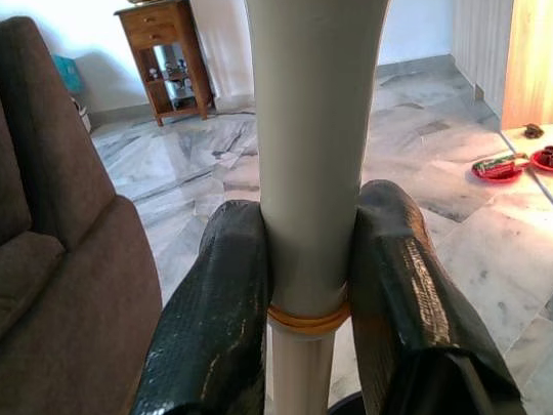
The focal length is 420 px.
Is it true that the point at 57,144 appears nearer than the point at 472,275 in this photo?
Yes

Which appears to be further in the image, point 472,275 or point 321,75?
point 472,275

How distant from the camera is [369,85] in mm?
71

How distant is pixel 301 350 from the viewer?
108 mm

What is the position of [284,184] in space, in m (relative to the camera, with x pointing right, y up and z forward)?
(0.001, 0.004, 0.078)

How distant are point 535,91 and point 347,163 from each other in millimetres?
1706

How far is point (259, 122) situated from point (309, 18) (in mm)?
22

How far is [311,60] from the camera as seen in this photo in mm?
64

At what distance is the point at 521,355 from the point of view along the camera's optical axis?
0.848 metres

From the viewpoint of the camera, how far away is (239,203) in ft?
0.305

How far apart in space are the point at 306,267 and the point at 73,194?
782 millimetres

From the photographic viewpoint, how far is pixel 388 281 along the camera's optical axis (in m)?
0.066

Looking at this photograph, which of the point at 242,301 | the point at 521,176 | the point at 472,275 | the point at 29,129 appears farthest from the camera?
the point at 521,176

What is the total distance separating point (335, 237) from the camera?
85mm

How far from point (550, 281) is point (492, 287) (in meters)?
0.129

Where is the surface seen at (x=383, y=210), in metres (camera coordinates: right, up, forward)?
(0.021, -0.001, 0.083)

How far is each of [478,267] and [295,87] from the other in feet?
3.684

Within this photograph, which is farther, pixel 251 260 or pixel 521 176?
pixel 521 176

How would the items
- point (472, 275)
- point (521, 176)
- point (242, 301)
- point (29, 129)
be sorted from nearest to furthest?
1. point (242, 301)
2. point (29, 129)
3. point (472, 275)
4. point (521, 176)

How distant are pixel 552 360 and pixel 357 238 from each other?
3.147 ft

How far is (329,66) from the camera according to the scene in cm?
6.4

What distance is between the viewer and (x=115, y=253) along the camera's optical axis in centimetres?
80.3

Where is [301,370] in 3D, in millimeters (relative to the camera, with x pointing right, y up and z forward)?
(7, -44, 115)
